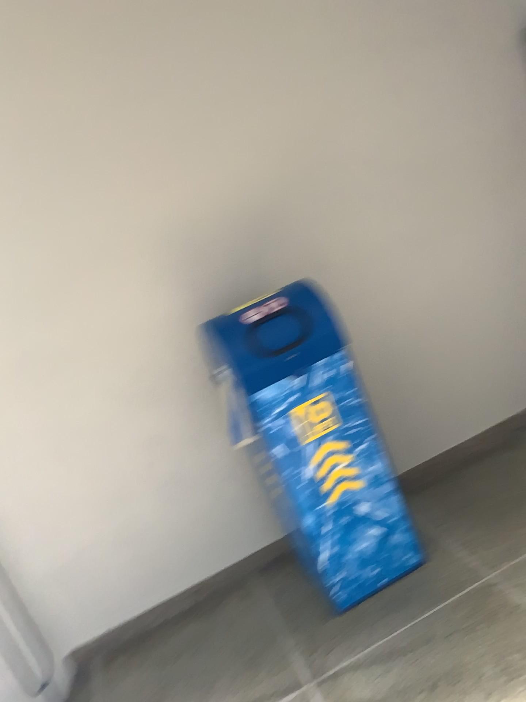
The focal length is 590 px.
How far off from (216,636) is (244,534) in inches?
16.1

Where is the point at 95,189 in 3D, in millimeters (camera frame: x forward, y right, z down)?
(2102, -602, -572)

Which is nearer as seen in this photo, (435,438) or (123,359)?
(123,359)

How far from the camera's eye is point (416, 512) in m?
2.36

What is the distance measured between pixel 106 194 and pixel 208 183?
0.37 m

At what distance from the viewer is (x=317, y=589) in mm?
2158

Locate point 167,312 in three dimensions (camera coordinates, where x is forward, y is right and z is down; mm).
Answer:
(2229, -368, -138)

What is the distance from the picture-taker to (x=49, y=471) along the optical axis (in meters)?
2.18

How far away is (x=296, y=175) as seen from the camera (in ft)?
7.54

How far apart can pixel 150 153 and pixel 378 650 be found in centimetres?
183

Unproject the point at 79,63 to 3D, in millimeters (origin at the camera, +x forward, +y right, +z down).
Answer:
(2031, -639, -989)

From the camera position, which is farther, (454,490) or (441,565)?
(454,490)

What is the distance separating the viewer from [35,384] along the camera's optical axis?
2.13 meters

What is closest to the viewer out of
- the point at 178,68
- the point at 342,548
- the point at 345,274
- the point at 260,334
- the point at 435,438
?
the point at 260,334

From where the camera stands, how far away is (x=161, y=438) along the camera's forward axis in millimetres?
2283

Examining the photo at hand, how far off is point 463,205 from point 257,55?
1.05 meters

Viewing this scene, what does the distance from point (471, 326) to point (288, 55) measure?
4.48ft

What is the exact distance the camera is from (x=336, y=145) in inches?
91.5

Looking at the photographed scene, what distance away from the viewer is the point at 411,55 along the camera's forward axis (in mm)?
2359

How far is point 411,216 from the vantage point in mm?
2455

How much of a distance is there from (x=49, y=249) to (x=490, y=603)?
1868 millimetres

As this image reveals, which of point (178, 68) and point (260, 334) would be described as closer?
point (260, 334)

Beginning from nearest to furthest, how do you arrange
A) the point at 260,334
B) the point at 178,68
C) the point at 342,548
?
the point at 260,334 < the point at 342,548 < the point at 178,68
